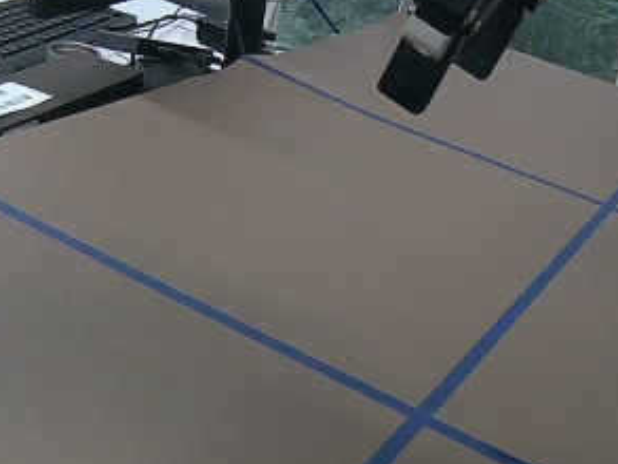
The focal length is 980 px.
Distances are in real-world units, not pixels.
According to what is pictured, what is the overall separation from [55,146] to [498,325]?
0.363m

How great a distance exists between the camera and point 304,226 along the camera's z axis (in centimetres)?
71.6

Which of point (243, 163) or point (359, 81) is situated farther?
point (359, 81)

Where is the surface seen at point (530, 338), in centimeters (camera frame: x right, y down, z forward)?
(14.5, 7.0, 63.3)

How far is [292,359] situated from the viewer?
22.26 inches

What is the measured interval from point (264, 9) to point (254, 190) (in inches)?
15.86

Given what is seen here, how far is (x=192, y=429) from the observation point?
0.496 meters

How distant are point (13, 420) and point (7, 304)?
4.03 inches

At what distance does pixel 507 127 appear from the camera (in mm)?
991

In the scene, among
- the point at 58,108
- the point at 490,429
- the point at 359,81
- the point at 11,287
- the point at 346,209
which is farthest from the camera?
the point at 359,81

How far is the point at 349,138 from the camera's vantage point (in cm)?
88.8

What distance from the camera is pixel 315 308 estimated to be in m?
0.619

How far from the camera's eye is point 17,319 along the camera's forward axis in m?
0.555

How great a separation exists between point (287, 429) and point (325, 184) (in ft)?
1.025

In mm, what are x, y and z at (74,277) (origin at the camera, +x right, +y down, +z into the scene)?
(-142, 28, 602)

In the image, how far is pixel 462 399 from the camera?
0.558m

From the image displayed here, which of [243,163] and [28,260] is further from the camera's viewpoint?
[243,163]

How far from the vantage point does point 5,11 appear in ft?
4.186

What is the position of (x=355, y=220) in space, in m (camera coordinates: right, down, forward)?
(0.035, -0.009, 0.742)

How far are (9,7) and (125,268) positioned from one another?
31.31 inches

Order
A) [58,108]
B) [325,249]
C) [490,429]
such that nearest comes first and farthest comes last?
1. [490,429]
2. [325,249]
3. [58,108]

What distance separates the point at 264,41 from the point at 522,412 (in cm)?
71.3

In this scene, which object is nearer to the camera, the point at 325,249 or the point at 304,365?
the point at 304,365
